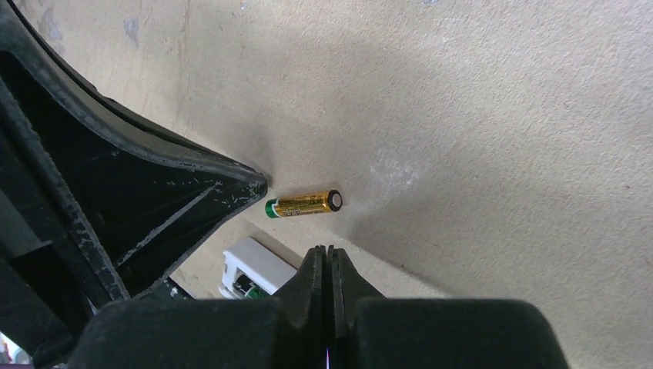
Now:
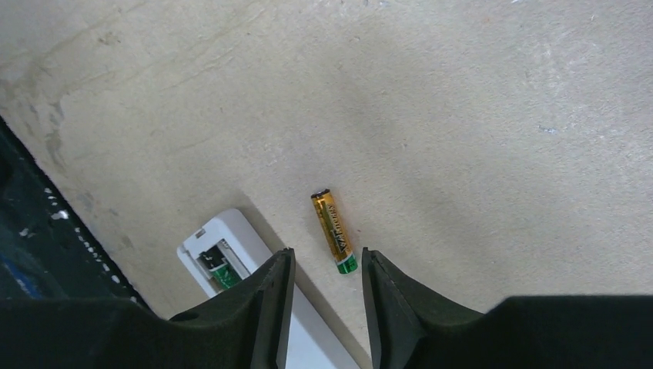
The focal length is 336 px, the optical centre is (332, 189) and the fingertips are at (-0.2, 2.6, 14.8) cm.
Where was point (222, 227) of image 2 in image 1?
[233, 256]
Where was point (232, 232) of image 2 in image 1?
[243, 262]
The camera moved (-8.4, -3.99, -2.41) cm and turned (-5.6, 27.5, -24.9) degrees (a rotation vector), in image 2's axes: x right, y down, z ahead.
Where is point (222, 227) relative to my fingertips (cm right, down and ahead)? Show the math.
In image 1: (233, 256)
Lens distortion: small
With the camera's turn undone = (233, 256) rotated by (5.6, -27.5, 24.9) degrees = (-5, 133)
Parallax in x = -5 - 222 = -227 px
Pixels from centre = -5 - 332 = -337 px
Depth = (focal length * move right - pixels from centre * move ahead) / parallax = (336 * (-8.4) - (-337) * (-2.41)) / (-227) = (-2822.4 - 812.17) / (-227) = -3634.57 / (-227) = 16.0 cm
Right of the camera = (x - centre x) * depth / focal length = (222 - 332) * 16.0 / 336 = -5.2 cm
Down from the camera = (y - centre y) * depth / focal length = (227 - 189) * 16.0 / 336 = 1.8 cm
From the fingertips = (right, down, depth) - fingertips = (-5.2, 1.8, 16.0) - (-0.2, 2.6, 14.8) = (-5.0, -0.8, 1.2) cm
Between the fingers? no
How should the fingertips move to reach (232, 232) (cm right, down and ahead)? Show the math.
In image 1: (243, 262)
Lens distortion: small
With the camera's turn undone = (243, 262) rotated by (5.6, -27.5, 24.9) degrees = (9, 146)
Parallax in x = 9 - 232 = -223 px
Pixels from centre = 9 - 332 = -323 px
Depth = (focal length * move right - pixels from centre * move ahead) / parallax = (336 * (-8.4) - (-323) * (-2.41)) / (-223) = (-2822.4 - 778.43) / (-223) = -3600.83 / (-223) = 16.1 cm
Right of the camera = (x - centre x) * depth / focal length = (232 - 332) * 16.1 / 336 = -4.8 cm
Down from the camera = (y - centre y) * depth / focal length = (232 - 189) * 16.1 / 336 = 2.1 cm
From the fingertips = (right, down, depth) - fingertips = (-4.8, 2.1, 16.1) - (-0.2, 2.6, 14.8) = (-4.6, -0.5, 1.3) cm
Between the fingers? maybe
